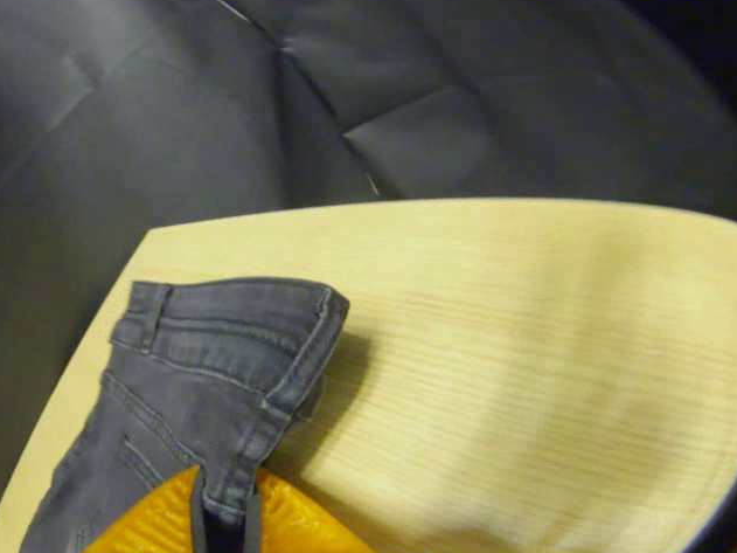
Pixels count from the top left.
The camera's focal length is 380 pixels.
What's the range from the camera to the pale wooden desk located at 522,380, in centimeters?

12.0 centimeters

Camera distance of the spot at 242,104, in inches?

18.1 inches

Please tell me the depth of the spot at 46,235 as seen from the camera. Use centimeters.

30.4 centimeters

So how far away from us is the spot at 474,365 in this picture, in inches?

5.2 inches

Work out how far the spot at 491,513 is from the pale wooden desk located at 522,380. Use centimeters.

5.0 centimeters

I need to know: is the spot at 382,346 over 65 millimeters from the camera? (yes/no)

Yes

